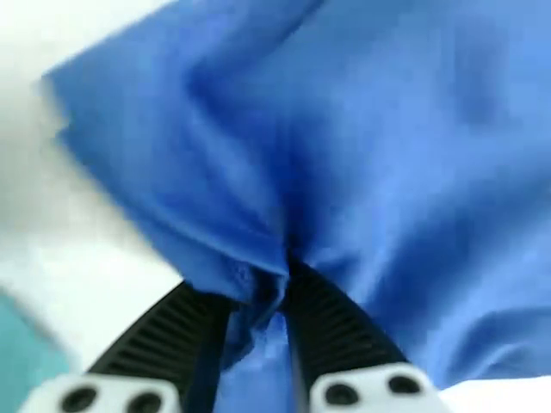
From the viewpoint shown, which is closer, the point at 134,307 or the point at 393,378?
the point at 393,378

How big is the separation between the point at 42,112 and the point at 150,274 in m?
0.05

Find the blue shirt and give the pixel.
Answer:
(344, 155)

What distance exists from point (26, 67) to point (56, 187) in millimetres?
29

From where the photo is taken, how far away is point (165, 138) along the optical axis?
3.65 inches

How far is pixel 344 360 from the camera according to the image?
0.08 metres

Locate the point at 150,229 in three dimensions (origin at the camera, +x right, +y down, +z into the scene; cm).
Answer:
(-3.4, 0.6, 10.5)

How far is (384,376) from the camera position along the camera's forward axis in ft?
0.25

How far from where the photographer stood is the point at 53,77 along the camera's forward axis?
0.270 feet

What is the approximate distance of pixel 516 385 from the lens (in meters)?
0.16

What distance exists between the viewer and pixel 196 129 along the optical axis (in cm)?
9.3

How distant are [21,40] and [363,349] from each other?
0.10 meters

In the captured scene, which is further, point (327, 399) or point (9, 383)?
point (9, 383)

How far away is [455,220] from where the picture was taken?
0.12 m

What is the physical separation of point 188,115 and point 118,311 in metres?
0.07

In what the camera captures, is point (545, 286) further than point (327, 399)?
Yes

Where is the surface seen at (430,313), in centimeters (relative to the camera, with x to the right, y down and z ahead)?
(5.0, 3.5, 12.6)

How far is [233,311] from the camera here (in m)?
0.11
